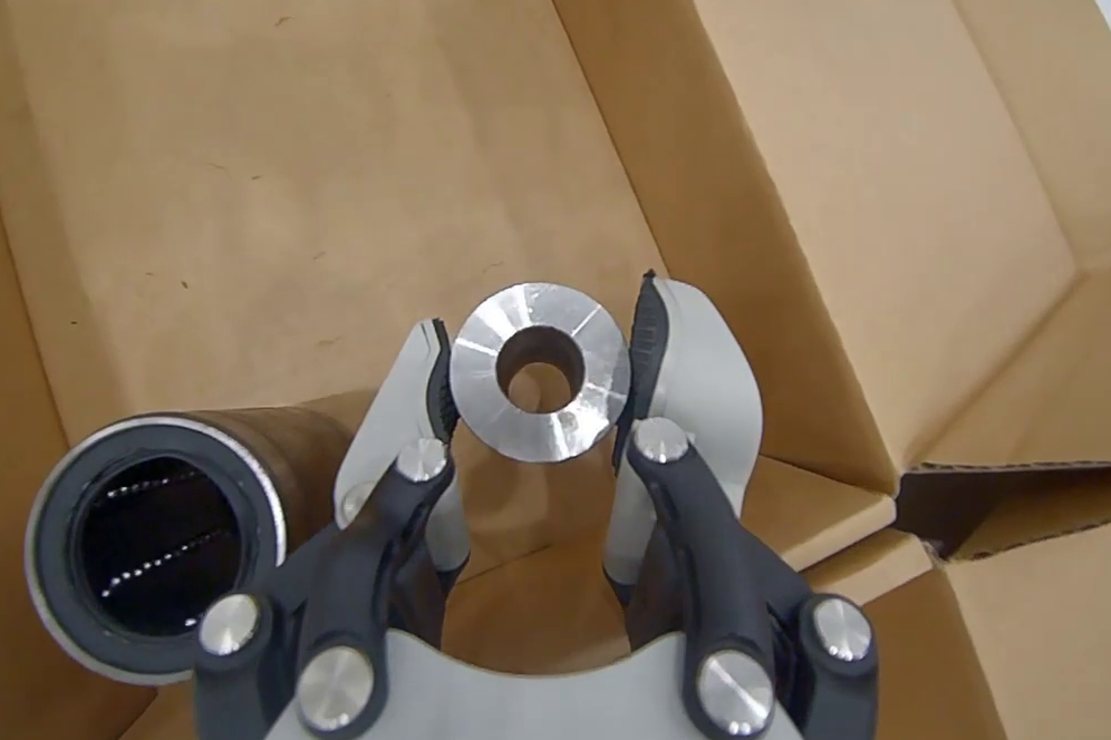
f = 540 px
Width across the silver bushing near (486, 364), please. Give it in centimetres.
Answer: 3.7 cm
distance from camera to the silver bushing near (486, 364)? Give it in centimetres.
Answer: 11.1 cm
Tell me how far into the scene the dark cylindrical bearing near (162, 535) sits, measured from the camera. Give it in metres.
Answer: 0.110 m
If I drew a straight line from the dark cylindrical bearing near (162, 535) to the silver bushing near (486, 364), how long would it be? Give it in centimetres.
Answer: 7.7 cm
